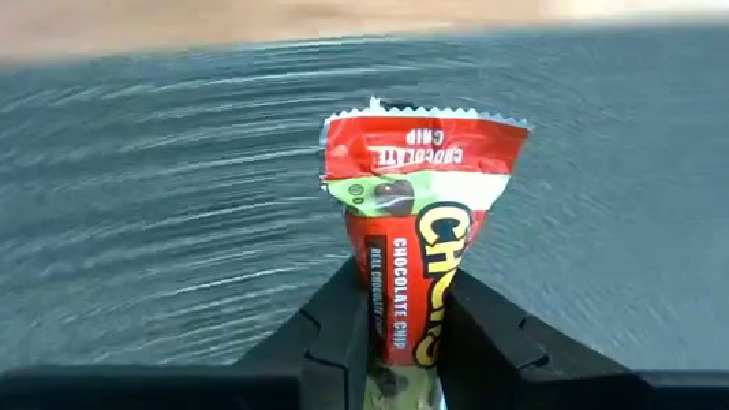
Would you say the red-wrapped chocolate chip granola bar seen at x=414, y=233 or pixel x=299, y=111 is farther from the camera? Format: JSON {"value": "pixel x=299, y=111"}
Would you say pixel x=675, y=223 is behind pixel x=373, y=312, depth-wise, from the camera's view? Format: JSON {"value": true}
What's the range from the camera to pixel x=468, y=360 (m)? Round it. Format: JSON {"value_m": 0.07}
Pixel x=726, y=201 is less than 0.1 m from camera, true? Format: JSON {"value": false}
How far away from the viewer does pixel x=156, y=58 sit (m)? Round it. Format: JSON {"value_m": 0.11}
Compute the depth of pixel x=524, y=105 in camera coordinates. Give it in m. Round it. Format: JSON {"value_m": 0.15}
